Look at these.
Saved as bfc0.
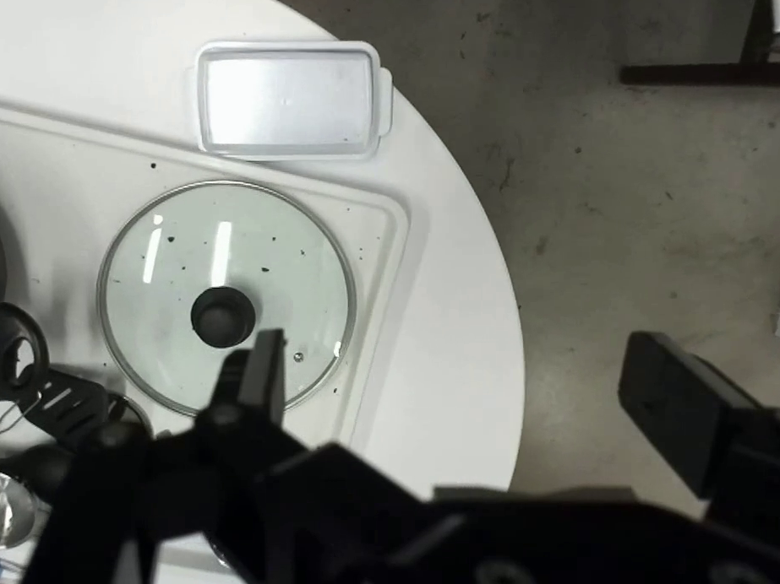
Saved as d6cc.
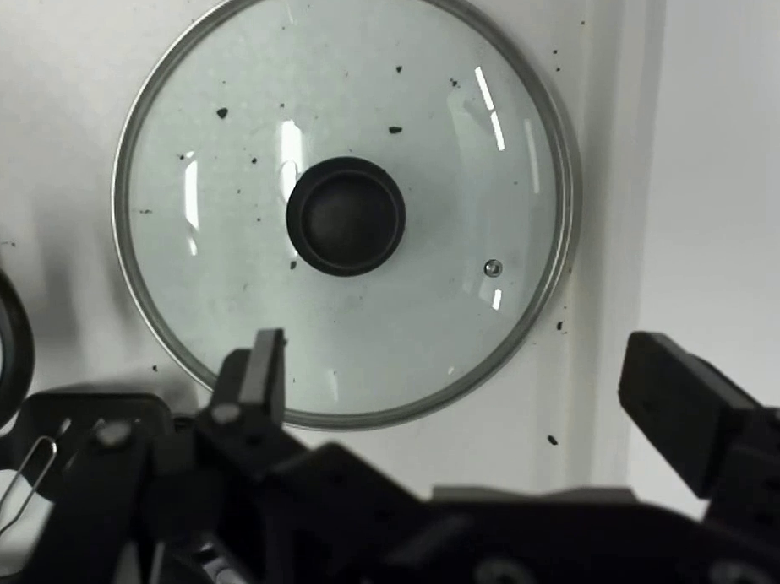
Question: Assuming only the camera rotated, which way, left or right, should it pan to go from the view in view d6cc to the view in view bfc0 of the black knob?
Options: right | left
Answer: right

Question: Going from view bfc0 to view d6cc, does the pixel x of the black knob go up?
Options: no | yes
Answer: yes

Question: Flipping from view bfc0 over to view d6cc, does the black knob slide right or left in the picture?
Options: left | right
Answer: right

